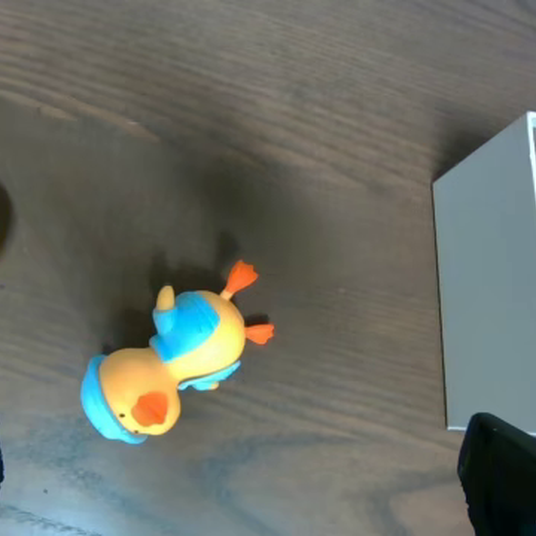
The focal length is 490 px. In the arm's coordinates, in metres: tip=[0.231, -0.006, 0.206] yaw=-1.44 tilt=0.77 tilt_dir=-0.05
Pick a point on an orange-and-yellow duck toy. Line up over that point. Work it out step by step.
Orange-and-yellow duck toy: pixel (136, 378)
Where the gripper would land: (164, 424)
Error right in the picture ≈ -0.017 m
Error up in the picture ≈ 0.023 m
Picture right, in the arm's axes = (cos(yaw), sin(yaw)) = (cos(-1.44), sin(-1.44)) = (0.130, -0.991)
Picture up, in the arm's axes = (-sin(yaw), cos(yaw)) = (0.991, 0.130)
Move = error right × picture right + error up × picture up = -0.017 × (0.130, -0.991) + 0.023 × (0.991, 0.130) = (0.021, 0.020) m
Target = tip + move = (0.231, -0.006) + (0.021, 0.020) = (0.252, 0.014) m
Length of the move = √(0.021² + 0.020²) = 0.029 m
Lined up to begin with (within 0.02 m)? 0.029 ≥ 0.02, so no
